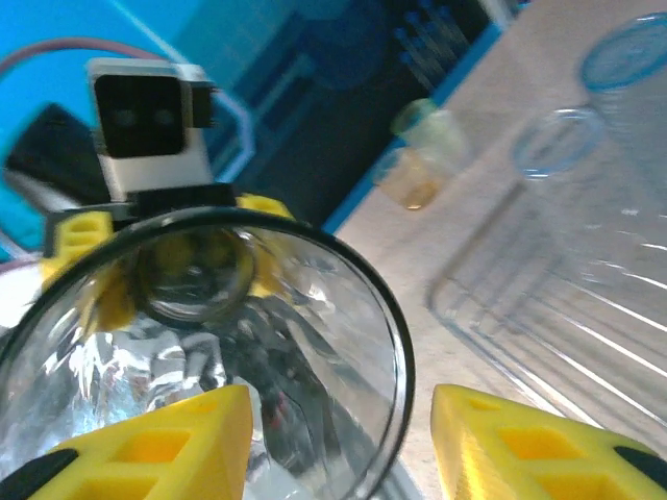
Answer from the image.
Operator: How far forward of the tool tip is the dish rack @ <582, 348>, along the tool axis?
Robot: Approx. 0.216 m.
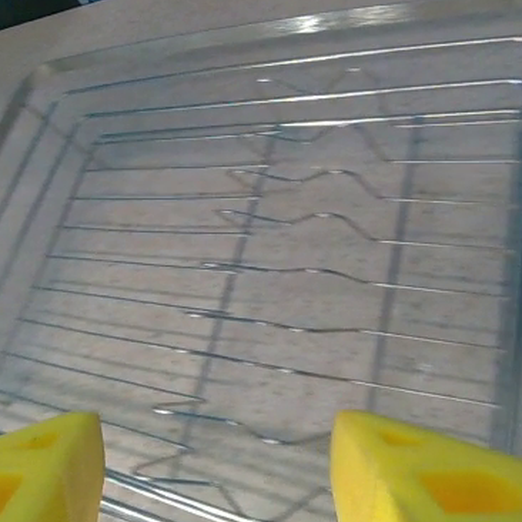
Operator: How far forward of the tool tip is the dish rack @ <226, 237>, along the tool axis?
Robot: Approx. 0.330 m.
